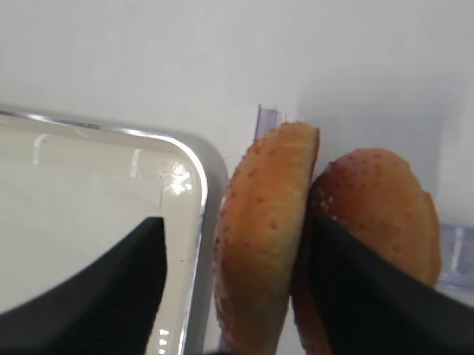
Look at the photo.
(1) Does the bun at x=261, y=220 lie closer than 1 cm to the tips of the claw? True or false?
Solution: False.
